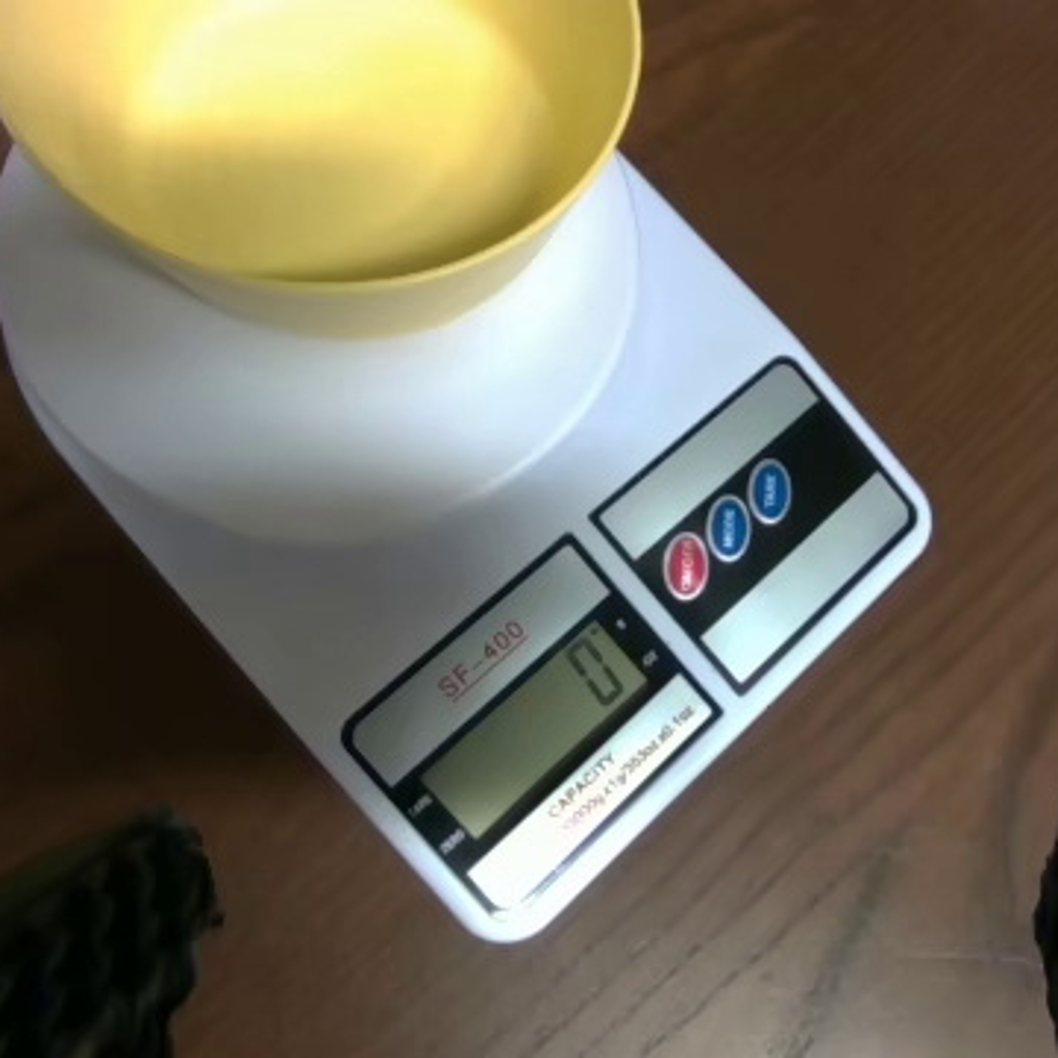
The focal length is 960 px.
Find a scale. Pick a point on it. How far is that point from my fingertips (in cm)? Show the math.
Where the fingertips would meet: at (625, 868), depth ≈ 9.5 cm
Scale: at (524, 527), depth ≈ 21.8 cm
Forward = object depth − fingertip depth = 21.8 − 9.5 = 12.3 cm
Right of the fingertips ≈ -2.4 cm
Down from the fingertips ≈ -3.4 cm
Total distance = √(forward² + right² + down²) = √(12.3² + (-2.4)² + (-3.4)²) = 13.0 cm
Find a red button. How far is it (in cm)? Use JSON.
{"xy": [689, 559], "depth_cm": 22.6}
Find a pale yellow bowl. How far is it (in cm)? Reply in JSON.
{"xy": [336, 151], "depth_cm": 21.3}
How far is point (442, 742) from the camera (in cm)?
20.5
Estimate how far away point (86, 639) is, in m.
0.217
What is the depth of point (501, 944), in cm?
21.4
